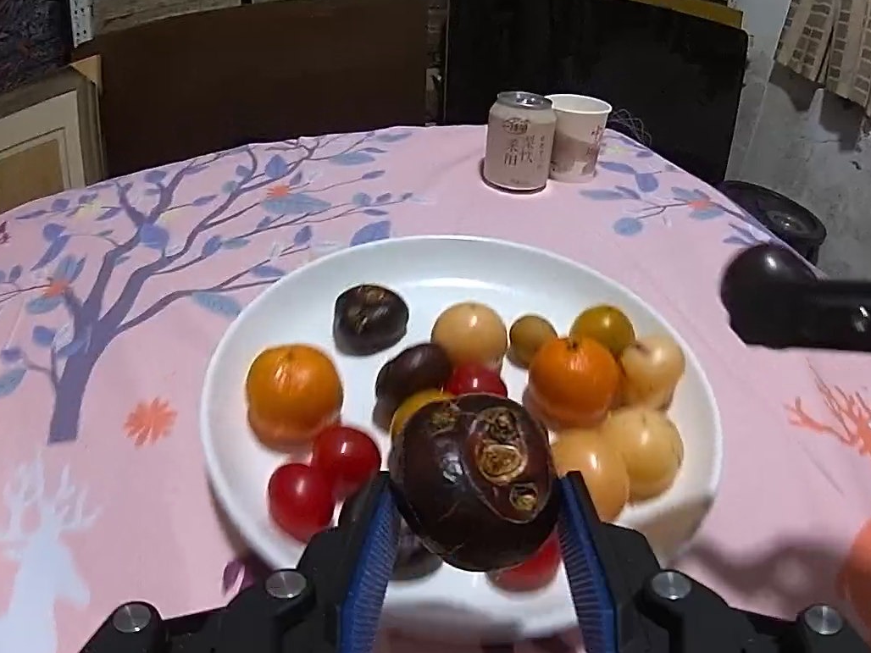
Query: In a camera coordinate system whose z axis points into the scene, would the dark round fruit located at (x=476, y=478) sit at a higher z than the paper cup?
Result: No.
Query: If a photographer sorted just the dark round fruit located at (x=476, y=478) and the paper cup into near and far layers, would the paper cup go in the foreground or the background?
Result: The background.
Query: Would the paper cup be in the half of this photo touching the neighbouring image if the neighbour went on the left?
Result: No.
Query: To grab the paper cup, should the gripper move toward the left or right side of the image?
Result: Right.
